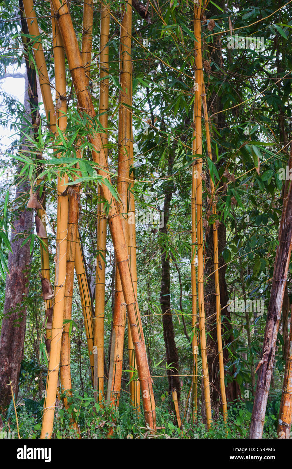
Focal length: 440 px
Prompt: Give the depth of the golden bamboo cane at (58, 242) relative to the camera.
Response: Roughly 344.7 cm from the viewpoint.

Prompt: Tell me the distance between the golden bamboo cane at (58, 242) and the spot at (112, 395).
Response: That's roughly 148.6 cm.

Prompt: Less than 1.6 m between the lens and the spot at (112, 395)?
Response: No

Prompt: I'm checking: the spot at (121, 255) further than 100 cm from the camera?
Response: Yes

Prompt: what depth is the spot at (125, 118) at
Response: I'd say 384.0 cm.

